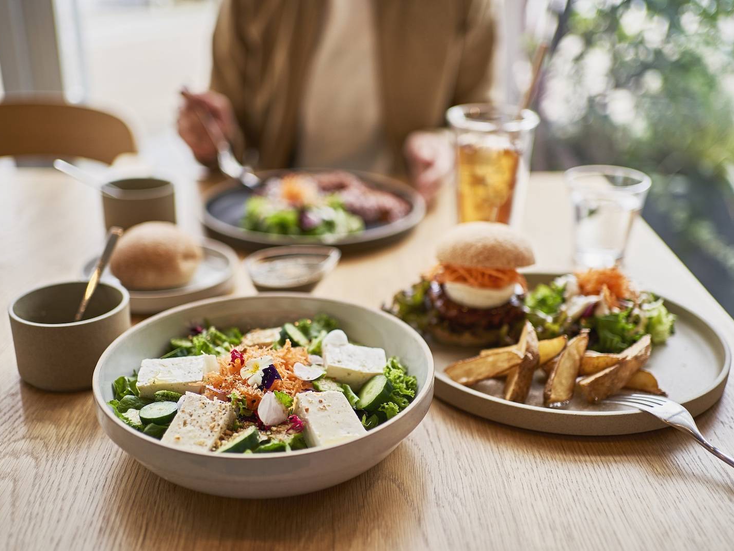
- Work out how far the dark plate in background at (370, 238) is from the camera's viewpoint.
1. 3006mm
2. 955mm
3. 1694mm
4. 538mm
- 2
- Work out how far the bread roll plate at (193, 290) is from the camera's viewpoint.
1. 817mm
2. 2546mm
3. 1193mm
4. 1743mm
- 1
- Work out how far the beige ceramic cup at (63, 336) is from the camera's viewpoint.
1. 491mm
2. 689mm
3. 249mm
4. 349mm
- 2
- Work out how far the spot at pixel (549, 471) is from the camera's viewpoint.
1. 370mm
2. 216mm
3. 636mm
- 3
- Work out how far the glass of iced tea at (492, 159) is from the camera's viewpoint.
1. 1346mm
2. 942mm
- 2
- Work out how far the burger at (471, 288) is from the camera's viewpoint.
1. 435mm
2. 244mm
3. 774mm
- 3
